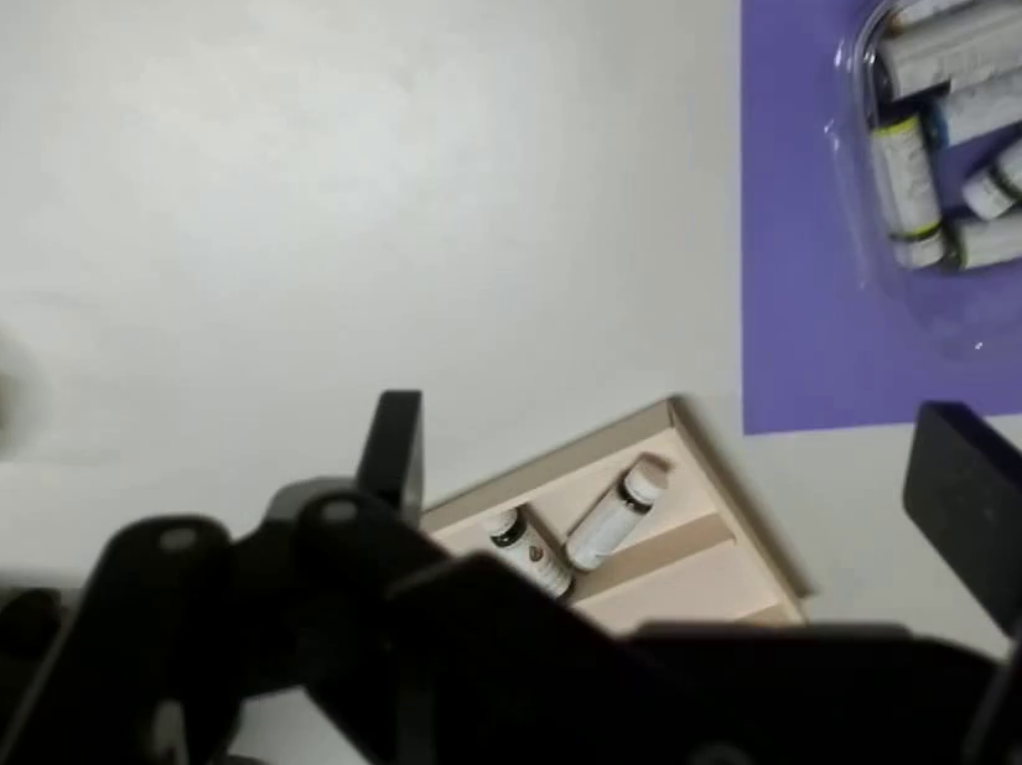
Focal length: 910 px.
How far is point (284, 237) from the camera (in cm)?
46.1
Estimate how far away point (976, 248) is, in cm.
42.4
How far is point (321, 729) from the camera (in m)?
0.660
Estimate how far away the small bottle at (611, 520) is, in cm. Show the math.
Physical size ≈ 8.2 cm
Opposite edges: (572, 565), (661, 463)
Size in pixels = √((661 - 572)² + (565 - 463)²) = 135 px
Depth = focal length · physical size / size in pixels = 910 · 8.2 / 135 = 55.3 cm
